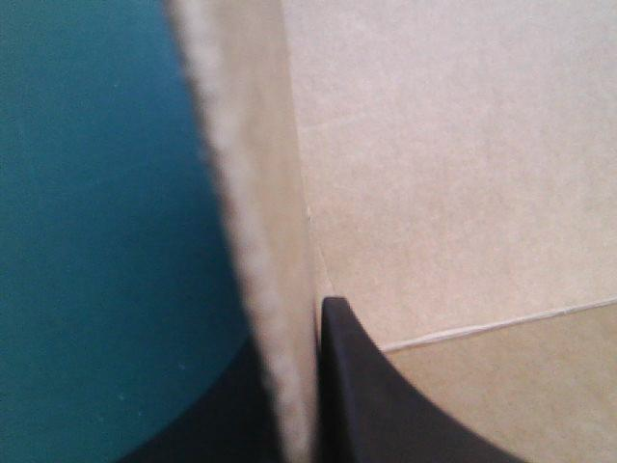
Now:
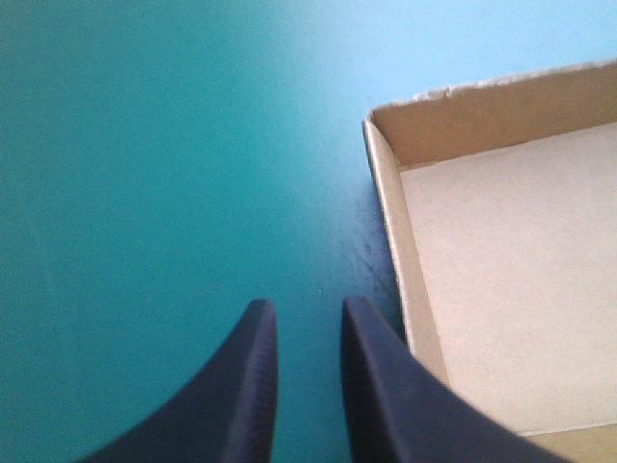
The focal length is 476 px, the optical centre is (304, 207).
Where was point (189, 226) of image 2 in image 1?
out of view
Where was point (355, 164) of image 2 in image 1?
out of view
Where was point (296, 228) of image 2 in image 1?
out of view
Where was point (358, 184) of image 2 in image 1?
out of view
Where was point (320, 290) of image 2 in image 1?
[120, 91]
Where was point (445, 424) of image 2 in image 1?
on the gripper
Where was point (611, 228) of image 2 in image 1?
[587, 16]
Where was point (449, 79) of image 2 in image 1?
out of view
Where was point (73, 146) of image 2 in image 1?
out of view
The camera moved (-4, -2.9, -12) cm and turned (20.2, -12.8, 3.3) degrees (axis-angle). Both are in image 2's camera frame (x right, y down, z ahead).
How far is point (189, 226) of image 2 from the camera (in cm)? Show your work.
Same point in image 1: out of view, so can't triangulate
Depth ≈ 35.5 cm
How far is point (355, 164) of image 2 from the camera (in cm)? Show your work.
Same point in image 1: out of view, so can't triangulate
Depth ≈ 33.9 cm
